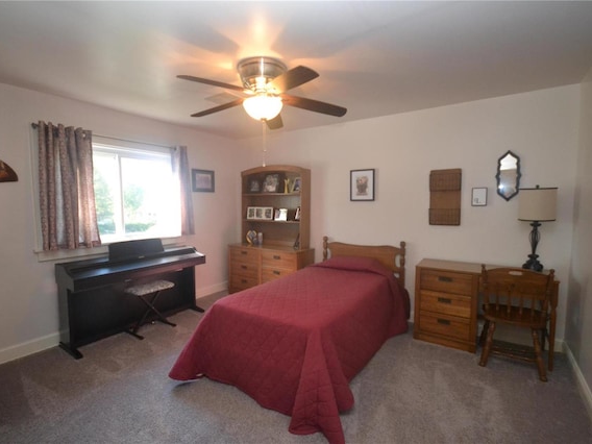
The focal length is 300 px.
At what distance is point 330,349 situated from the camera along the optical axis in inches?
73.9

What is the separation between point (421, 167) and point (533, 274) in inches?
58.4

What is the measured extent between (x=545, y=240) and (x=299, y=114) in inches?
106

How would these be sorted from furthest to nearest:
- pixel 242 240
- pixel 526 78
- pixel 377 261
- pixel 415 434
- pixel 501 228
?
pixel 242 240 → pixel 377 261 → pixel 501 228 → pixel 526 78 → pixel 415 434

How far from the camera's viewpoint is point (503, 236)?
288 centimetres

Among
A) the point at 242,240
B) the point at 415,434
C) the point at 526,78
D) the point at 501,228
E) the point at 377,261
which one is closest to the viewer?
the point at 415,434

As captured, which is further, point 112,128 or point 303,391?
point 112,128

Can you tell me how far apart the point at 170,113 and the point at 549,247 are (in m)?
4.00

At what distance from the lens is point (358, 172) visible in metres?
3.66

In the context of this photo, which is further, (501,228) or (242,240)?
(242,240)

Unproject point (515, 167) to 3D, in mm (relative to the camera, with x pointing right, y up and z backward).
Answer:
(2058, 514, -2806)

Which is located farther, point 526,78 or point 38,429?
point 526,78

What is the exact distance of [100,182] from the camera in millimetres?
3276

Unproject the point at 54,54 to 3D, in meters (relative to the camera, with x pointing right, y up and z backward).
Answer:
(-1.61, 1.12, -1.99)

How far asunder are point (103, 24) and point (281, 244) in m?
3.20

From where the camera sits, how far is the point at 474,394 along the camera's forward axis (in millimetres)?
2112

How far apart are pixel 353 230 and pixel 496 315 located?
174cm

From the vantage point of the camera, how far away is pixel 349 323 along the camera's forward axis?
2215mm

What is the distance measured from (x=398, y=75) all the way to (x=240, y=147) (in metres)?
2.97

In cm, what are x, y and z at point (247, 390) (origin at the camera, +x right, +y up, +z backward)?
(-34, -118, -209)

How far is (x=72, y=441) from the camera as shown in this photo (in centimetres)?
173

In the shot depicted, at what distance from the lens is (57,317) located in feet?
9.48

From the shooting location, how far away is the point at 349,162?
12.3ft
